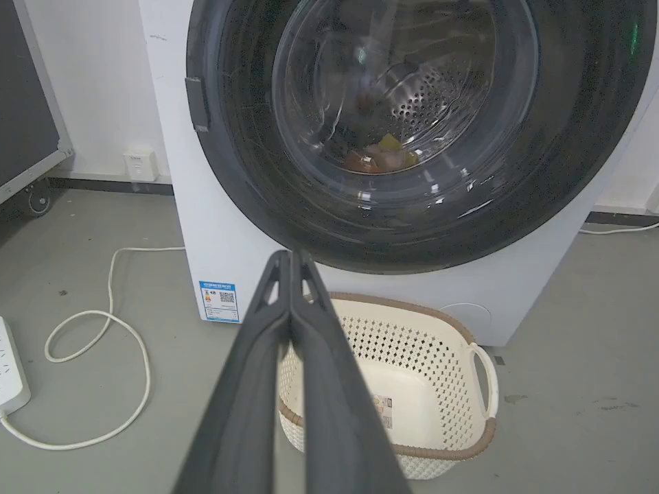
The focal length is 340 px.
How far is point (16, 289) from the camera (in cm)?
81.8
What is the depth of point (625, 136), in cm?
40.2
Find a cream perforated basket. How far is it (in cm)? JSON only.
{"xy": [414, 347], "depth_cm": 60.6}
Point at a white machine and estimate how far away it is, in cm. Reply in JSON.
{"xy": [399, 132], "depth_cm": 46.4}
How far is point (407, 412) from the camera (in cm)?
57.5
